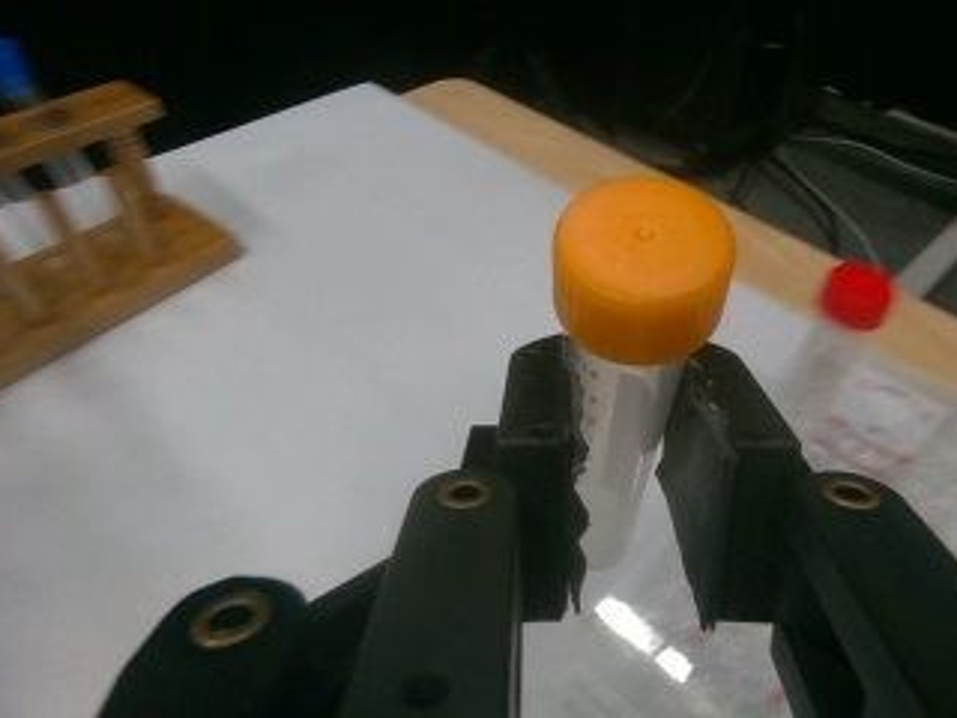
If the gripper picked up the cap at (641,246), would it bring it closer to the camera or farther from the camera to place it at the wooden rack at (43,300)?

Farther

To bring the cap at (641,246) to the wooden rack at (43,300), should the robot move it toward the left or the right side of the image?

Left

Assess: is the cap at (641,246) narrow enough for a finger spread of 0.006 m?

No

